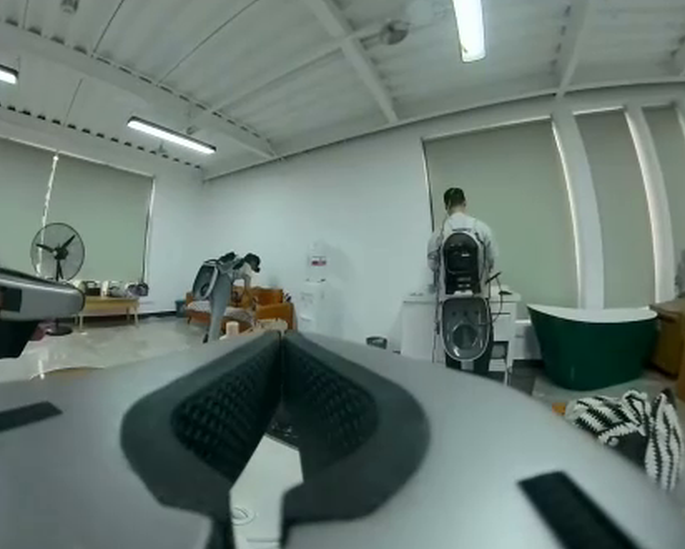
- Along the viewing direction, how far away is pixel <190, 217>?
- Roughly 399.4 cm from the viewpoint.
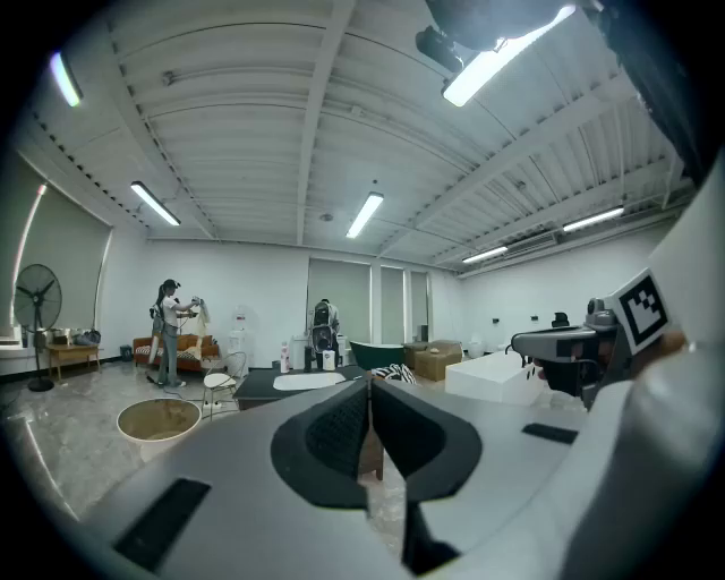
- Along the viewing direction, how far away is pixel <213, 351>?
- Roughly 247.1 cm from the viewpoint.
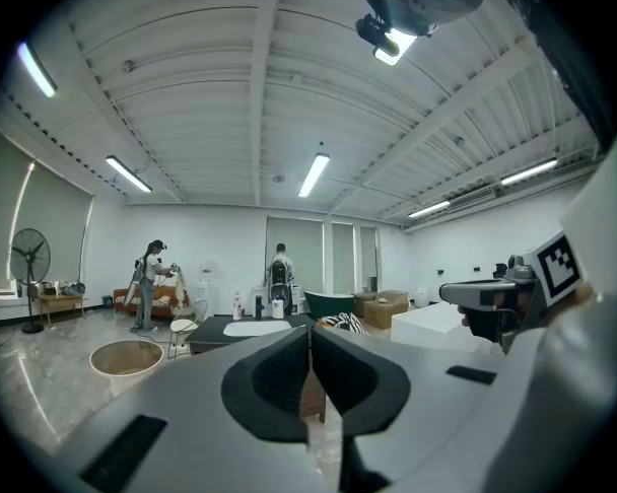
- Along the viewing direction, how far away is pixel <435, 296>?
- Roughly 380.6 cm from the viewpoint.
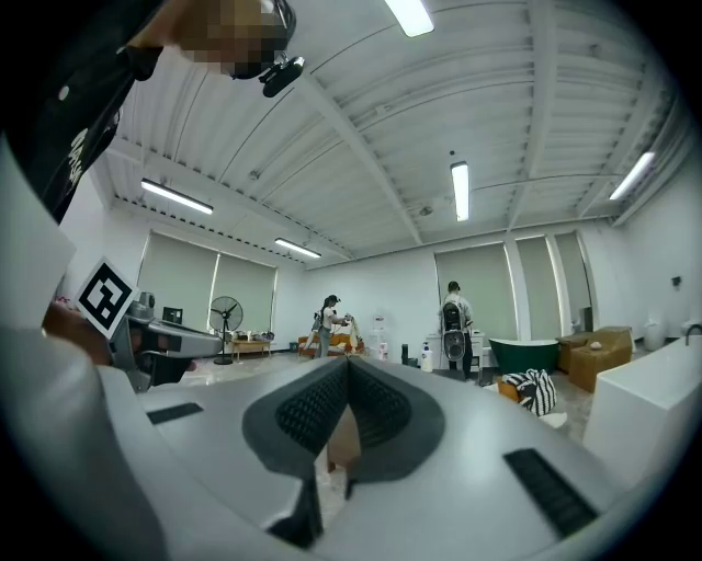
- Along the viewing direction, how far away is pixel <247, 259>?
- Roughly 398.6 cm from the viewpoint.
